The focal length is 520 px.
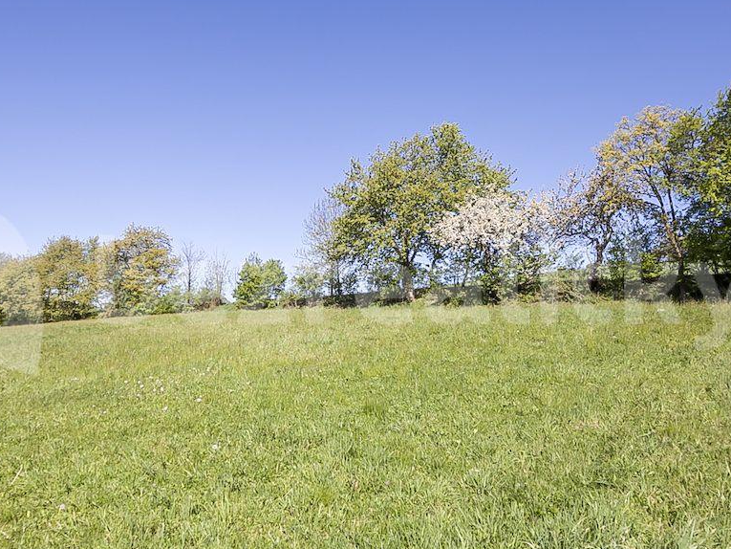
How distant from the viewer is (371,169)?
45.4 m

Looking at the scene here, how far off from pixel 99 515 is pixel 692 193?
133 feet

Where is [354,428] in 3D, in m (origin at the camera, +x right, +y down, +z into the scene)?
(-0.29, 2.66, 8.74)

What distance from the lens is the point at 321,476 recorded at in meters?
6.77

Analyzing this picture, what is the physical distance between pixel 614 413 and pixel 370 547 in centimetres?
529

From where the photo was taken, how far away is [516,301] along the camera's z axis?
29837mm

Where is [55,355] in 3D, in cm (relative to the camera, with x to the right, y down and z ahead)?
(-1327, 354, 2086)

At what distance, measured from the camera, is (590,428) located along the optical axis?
805 centimetres

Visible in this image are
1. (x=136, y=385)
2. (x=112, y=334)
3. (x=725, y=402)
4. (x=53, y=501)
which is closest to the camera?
(x=53, y=501)

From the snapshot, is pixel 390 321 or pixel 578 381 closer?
pixel 578 381

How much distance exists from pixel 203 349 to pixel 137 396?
6434mm

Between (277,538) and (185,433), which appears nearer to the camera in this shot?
(277,538)

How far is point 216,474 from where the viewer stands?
6.97m

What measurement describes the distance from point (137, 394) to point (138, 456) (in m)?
4.98

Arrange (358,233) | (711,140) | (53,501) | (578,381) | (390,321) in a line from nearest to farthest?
(53,501) < (578,381) < (390,321) < (711,140) < (358,233)

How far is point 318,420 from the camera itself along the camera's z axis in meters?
9.25

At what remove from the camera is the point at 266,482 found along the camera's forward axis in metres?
6.70

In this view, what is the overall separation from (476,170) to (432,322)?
28927mm

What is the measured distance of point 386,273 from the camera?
4900 centimetres

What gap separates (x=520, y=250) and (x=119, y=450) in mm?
40202

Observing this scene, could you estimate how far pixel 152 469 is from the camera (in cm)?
725

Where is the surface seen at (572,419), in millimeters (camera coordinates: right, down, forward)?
(3179, 2369, 8549)

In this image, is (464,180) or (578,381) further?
(464,180)
